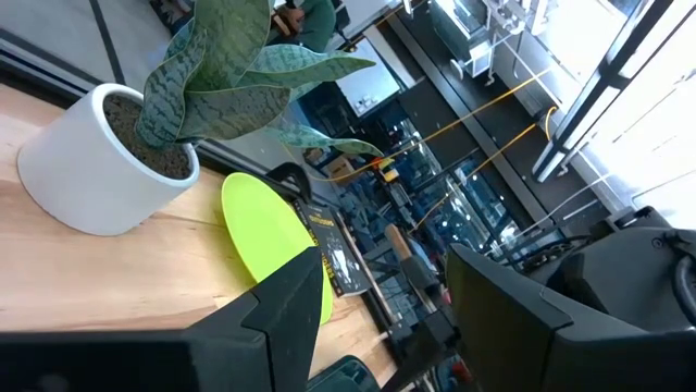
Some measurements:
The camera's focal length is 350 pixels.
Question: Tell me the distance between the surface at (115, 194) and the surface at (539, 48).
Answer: Somewhere around 4.34 metres.

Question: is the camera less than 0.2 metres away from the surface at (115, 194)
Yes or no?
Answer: no

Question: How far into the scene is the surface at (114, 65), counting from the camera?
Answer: Roughly 2.03 metres.

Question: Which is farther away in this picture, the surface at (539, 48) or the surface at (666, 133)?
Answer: It would be the surface at (539, 48).

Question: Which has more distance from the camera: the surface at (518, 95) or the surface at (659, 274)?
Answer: The surface at (518, 95) is further away.

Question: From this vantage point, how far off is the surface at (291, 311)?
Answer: 0.07 metres, roughly.

